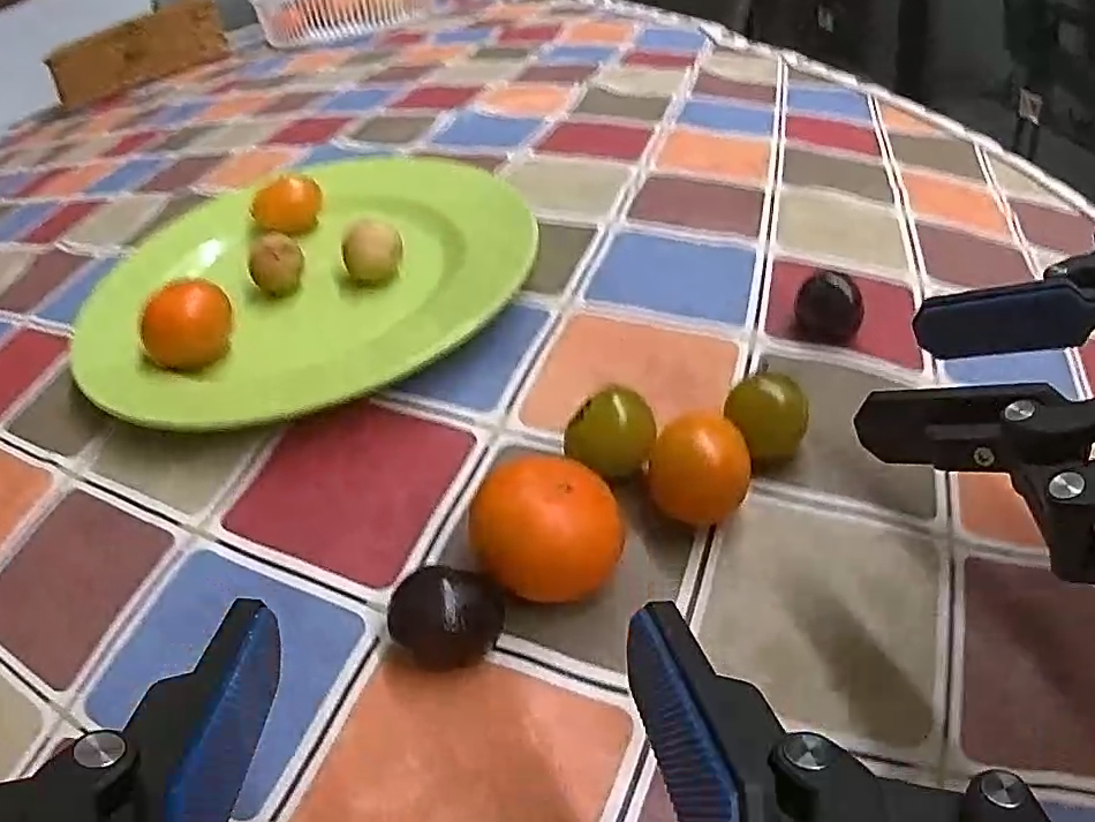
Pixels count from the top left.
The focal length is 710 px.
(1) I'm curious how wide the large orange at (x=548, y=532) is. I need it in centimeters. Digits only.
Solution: 3.9
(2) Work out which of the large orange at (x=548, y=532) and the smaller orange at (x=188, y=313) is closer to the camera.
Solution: large orange
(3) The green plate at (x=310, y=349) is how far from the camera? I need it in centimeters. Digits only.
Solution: 28.2
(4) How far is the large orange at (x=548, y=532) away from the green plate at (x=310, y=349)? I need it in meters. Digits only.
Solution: 0.152
